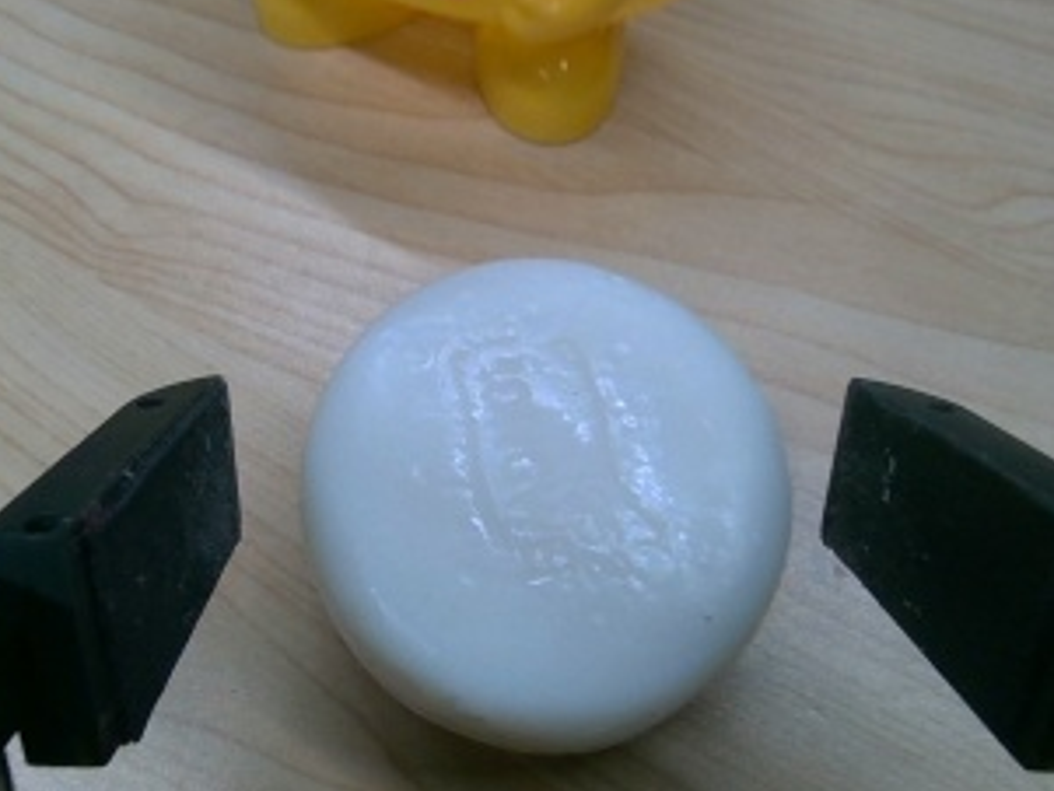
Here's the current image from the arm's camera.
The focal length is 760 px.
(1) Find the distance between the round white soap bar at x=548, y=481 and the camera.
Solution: It's about 0.094 m away.
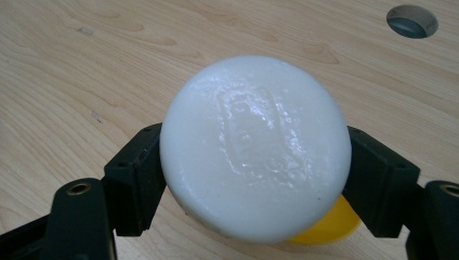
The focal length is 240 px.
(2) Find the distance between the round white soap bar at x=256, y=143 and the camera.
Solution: It's about 0.073 m away.
